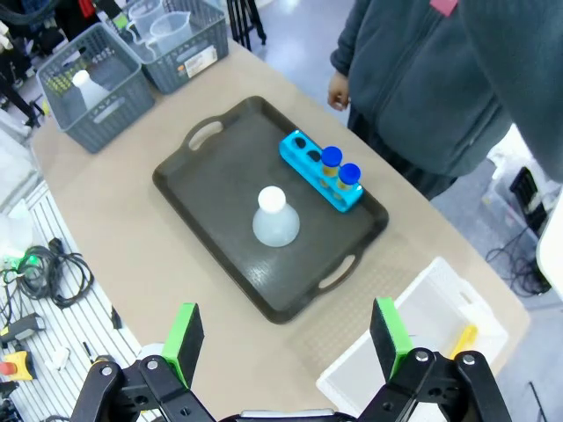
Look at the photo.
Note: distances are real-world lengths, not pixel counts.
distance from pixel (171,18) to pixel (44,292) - 78 centimetres
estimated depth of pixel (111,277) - 57 centimetres
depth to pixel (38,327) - 62 centimetres
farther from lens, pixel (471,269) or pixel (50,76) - pixel (50,76)
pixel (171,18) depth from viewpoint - 65 centimetres
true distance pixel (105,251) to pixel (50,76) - 53 centimetres
